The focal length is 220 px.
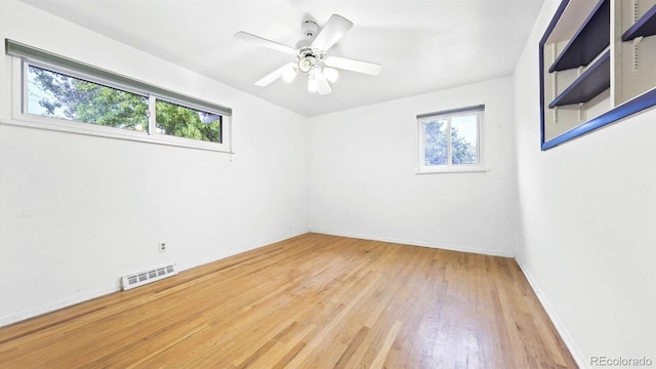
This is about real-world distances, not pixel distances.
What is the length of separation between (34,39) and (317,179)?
372 cm

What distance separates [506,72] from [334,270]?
10.8ft

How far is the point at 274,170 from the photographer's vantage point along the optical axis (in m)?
3.95

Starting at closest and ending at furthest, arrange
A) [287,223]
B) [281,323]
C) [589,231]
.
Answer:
1. [589,231]
2. [281,323]
3. [287,223]

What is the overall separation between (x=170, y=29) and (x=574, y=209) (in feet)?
10.9

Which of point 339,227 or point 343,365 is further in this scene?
point 339,227

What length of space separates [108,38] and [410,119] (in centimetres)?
377

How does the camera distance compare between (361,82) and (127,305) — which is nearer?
(127,305)

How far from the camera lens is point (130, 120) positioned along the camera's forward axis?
7.66 feet

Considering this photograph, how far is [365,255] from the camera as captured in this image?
317 cm

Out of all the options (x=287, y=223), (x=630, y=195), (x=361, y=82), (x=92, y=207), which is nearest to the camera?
(x=630, y=195)

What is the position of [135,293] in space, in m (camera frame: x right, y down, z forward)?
(-1.81, 1.03, 2.12)

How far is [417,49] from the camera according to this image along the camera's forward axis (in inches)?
92.1

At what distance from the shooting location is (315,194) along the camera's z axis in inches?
185

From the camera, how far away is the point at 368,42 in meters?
2.19

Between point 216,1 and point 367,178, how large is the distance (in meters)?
3.13

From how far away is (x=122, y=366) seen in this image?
49.9 inches

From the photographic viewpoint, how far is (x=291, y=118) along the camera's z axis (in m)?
4.35

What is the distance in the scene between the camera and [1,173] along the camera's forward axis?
1.64 meters

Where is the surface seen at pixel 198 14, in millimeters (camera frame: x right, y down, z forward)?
(-1069, -1398, 1854)

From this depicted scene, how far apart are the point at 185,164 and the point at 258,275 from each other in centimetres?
160

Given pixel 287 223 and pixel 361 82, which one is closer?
pixel 361 82

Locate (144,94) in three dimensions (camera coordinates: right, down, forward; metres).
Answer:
(-2.00, -0.98, 2.45)
